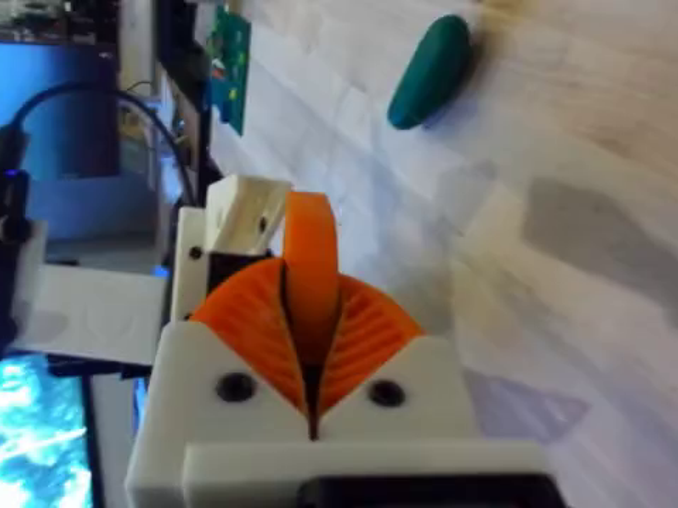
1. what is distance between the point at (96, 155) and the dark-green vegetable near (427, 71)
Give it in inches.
In the real scene, the point at (96, 155) and the dark-green vegetable near (427, 71) are separated by 67 inches, point to point.
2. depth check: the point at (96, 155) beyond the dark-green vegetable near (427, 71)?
yes
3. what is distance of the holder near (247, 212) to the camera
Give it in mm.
The distance from the camera to the holder near (247, 212) is 276 millimetres.
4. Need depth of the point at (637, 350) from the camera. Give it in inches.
The depth of the point at (637, 350) is 10 inches.
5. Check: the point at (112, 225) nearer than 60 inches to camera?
no
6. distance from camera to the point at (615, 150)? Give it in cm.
The range from the camera to the point at (615, 150) is 26 centimetres.
